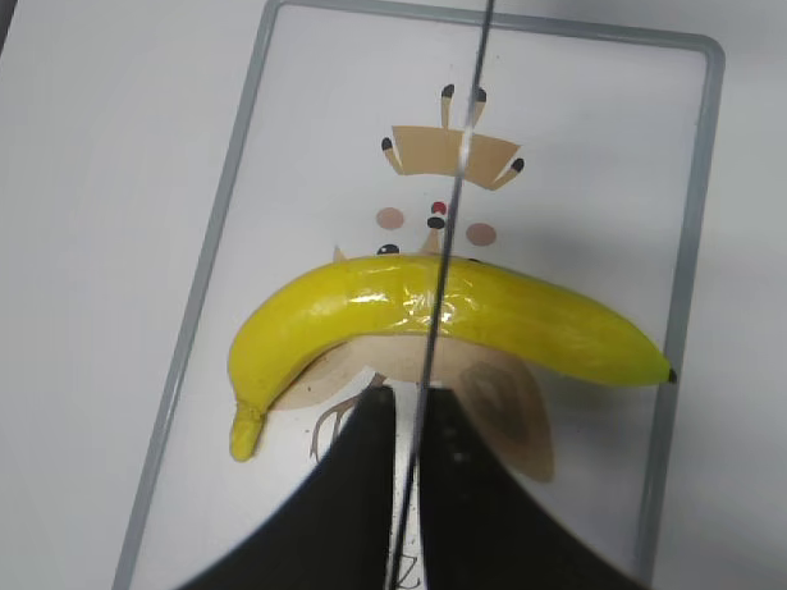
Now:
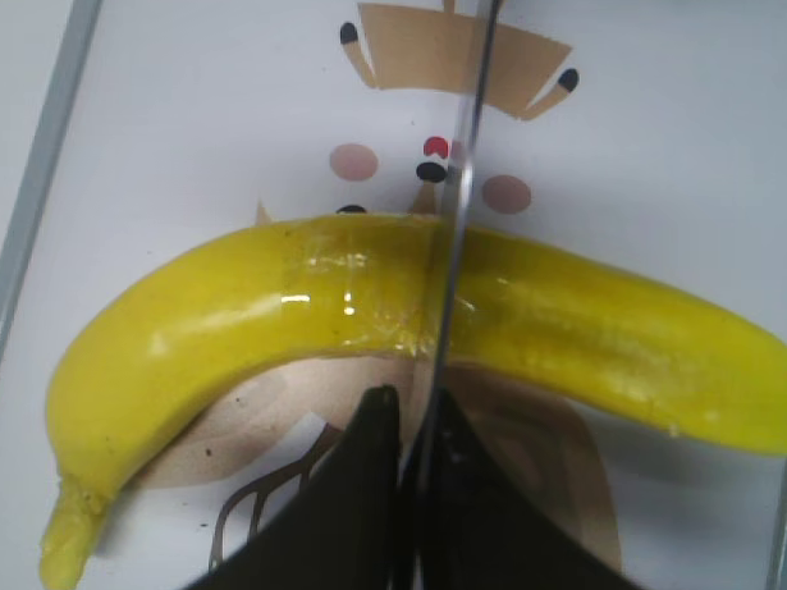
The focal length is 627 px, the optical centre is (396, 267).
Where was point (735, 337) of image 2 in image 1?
[598, 311]
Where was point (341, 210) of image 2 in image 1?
[383, 247]
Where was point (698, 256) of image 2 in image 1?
[601, 269]
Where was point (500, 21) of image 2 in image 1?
[475, 132]
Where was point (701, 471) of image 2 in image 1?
[605, 401]
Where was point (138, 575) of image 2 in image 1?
[272, 459]
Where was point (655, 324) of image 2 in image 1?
[551, 305]
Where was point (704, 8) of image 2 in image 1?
[603, 116]
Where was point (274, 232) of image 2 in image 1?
[342, 260]
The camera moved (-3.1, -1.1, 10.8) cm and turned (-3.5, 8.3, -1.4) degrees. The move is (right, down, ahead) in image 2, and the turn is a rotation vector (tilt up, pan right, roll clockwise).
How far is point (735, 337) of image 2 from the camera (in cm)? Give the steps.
In image 1: (598, 311)
Lens distortion: small
Corrected for the turn = (598, 311) rotated by (3.5, -8.3, 1.4) degrees = (501, 275)
Disparity in x = 501 − 735 = -234 px
Pixels from centre = 501 − 396 = 105 px
Depth = (focal length × move right − pixels from centre × move ahead) / disparity = (627 × (-3.1) − 105 × 10.8) / (-234) = (-1943.7 − 1134) / (-234) = -3077.7 / (-234) = 13.2 cm
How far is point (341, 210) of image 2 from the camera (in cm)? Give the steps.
In image 1: (383, 247)
Lens distortion: small
Corrected for the turn = (383, 247) rotated by (3.5, -8.3, 1.4) degrees = (292, 206)
Disparity in x = 292 − 341 = -49 px
Pixels from centre = 292 − 396 = -104 px
Depth = (focal length × move right − pixels from centre × move ahead) / disparity = (627 × (-3.1) − (-104) × 10.8) / (-49) = (-1943.7 − (-1123.2)) / (-49) = -820.5 / (-49) = 16.7 cm
